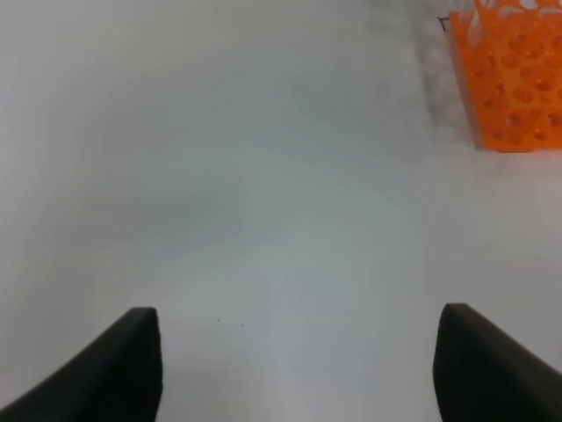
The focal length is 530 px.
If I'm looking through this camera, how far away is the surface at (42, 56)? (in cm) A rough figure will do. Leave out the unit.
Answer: 48
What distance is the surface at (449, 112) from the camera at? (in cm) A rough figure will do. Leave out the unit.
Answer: 47
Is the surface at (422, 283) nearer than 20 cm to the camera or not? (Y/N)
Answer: N
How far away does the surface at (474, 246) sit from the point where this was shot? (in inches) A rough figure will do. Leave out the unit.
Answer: 16
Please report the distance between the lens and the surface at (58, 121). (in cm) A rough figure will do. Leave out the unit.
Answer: 44
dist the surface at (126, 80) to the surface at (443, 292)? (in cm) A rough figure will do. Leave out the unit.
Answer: 32
